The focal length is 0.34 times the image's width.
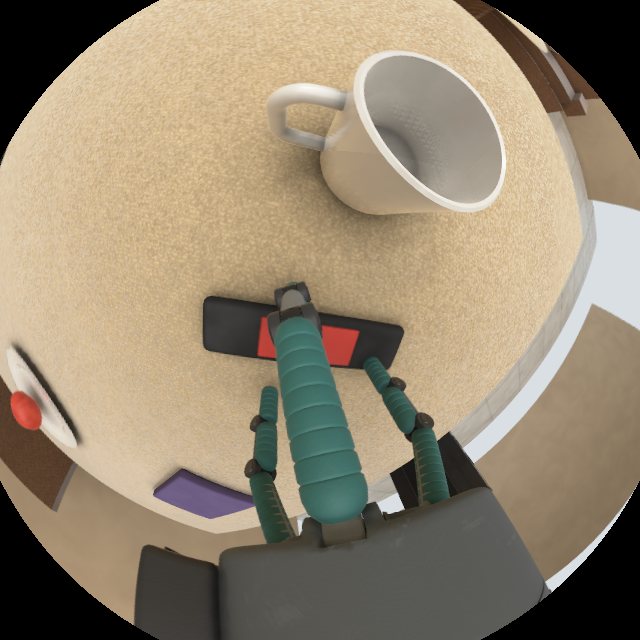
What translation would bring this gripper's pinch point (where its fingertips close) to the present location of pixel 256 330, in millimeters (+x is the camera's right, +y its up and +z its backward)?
(-45, 23, 9)

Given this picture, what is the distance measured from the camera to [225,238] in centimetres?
14.6

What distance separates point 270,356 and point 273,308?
40mm

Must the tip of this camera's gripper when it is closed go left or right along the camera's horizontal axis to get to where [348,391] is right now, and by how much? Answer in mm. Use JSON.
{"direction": "right", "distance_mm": 36}

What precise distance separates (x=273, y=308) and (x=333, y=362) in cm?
6.9

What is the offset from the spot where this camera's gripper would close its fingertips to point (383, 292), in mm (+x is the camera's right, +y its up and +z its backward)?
(62, 56, -12)

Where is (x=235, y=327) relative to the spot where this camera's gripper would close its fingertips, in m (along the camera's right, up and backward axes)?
(-0.061, 0.026, 0.012)

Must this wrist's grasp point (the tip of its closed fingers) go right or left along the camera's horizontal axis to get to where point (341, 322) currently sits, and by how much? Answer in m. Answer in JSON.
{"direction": "right", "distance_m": 0.023}

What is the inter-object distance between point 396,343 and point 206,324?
16.7 cm

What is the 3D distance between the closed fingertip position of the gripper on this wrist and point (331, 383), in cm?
11.8

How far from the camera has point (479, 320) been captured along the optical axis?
22.1cm

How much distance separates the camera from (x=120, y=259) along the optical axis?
0.130m

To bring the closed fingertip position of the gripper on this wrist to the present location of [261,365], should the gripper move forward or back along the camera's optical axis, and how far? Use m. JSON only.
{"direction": "forward", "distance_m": 0.020}

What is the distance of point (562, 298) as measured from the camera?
4.613 feet

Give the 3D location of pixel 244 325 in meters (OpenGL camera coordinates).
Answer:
(-0.059, -0.004, -0.161)

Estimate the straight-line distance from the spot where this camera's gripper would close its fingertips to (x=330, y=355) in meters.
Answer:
0.016

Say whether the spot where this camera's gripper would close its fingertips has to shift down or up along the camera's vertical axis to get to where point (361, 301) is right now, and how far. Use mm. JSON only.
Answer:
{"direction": "up", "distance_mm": 48}

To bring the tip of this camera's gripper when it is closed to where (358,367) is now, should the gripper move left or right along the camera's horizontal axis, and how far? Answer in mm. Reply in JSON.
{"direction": "right", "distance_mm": 41}

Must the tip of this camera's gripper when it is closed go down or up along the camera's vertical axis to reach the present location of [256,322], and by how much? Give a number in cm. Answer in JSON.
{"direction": "up", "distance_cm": 3.0}

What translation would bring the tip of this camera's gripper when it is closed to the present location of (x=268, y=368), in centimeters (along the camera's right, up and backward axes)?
(-4.3, -1.4, -2.3)
